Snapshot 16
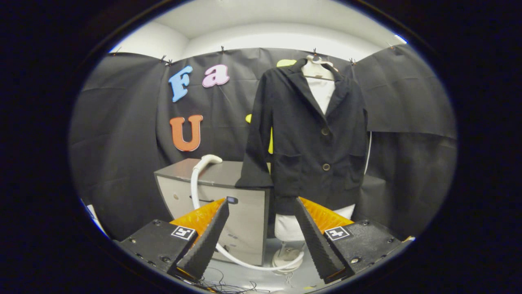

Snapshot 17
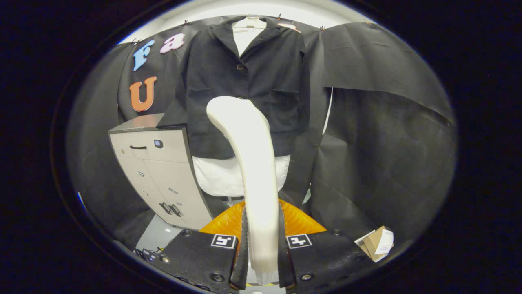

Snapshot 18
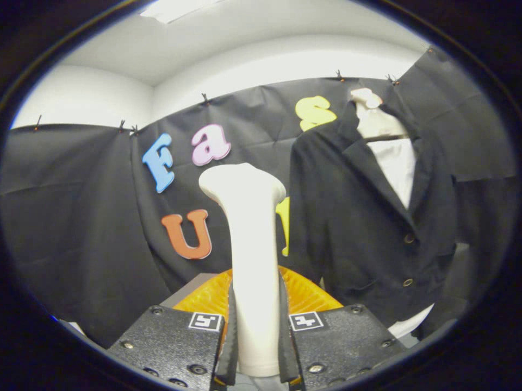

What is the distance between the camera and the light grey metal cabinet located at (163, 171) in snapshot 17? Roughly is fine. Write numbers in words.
Seventeen inches
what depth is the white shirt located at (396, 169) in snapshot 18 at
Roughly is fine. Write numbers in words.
Eleven inches
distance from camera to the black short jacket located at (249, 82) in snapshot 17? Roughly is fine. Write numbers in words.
Thirteen inches
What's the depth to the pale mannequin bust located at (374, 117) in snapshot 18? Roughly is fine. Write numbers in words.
Twelve inches
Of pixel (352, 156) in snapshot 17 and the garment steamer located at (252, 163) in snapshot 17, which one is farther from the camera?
Pixel (352, 156) in snapshot 17
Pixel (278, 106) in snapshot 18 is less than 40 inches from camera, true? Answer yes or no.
Yes
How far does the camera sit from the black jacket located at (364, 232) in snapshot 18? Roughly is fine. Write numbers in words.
Eleven inches
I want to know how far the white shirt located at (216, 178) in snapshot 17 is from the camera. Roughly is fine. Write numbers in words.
Seventeen inches
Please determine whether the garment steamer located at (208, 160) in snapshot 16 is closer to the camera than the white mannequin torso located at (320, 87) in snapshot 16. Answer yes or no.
No
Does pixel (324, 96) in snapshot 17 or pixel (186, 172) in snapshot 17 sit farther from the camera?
Pixel (324, 96) in snapshot 17
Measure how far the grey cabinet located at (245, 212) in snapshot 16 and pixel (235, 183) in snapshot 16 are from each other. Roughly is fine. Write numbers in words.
Six inches
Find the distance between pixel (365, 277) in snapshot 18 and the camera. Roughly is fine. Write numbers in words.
Ten inches
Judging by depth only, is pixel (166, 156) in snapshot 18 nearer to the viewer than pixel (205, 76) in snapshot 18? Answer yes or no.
Yes
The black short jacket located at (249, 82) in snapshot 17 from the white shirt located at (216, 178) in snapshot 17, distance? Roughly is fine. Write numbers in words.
Fifteen inches
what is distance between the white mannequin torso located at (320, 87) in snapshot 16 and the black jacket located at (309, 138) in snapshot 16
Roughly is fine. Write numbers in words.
Nine inches
